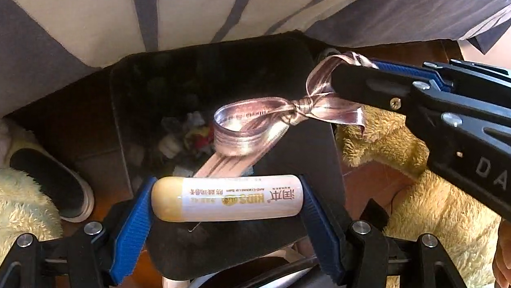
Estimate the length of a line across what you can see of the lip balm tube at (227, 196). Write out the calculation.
Actual size ~ 1.9 cm
Edges: (227, 177), (227, 221)
Size in the image = 221 - 177 = 44 px
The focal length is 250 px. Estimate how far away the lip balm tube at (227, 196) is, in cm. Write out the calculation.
Distance from the camera = focal length * actual size / size in the image = 250 * 1.9 / 44 = 10.8 cm
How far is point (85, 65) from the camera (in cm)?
15.0
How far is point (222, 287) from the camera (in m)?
0.289
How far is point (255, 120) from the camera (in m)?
0.128
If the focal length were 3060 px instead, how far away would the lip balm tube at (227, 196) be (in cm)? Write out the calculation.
Distance from the camera = focal length * actual size / size in the image = 3060 * 1.9 / 44 = 132.1 cm
